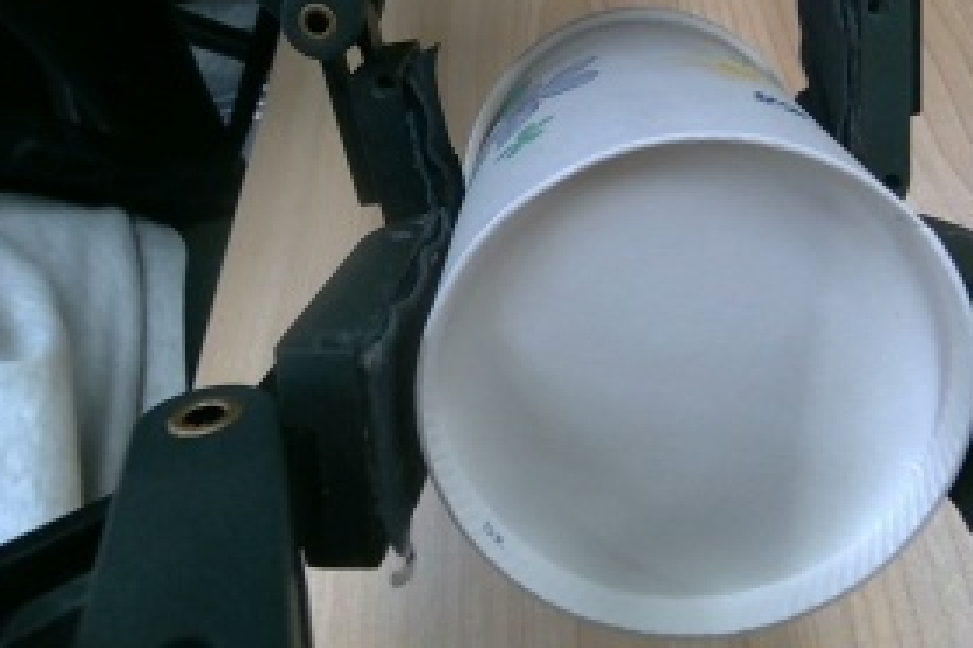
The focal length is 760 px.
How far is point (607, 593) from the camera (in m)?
0.08
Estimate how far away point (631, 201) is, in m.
0.07
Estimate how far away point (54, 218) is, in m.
0.30
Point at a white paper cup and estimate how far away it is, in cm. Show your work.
Pixel: (701, 345)
Opposite edges: (472, 537), (855, 162)
Apparent size = √((855 − 472)² + (537 − 162)²) = 536 px
True size ≈ 5.1 cm
Distance = focal length × true size / apparent size = 760 × 5.1 / 536 = 7.2 cm
